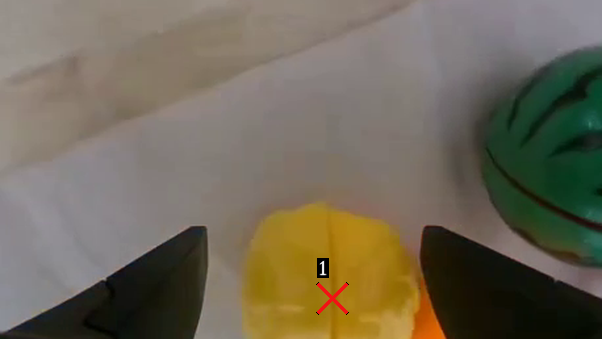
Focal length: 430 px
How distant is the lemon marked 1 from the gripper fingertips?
1.4 centimetres
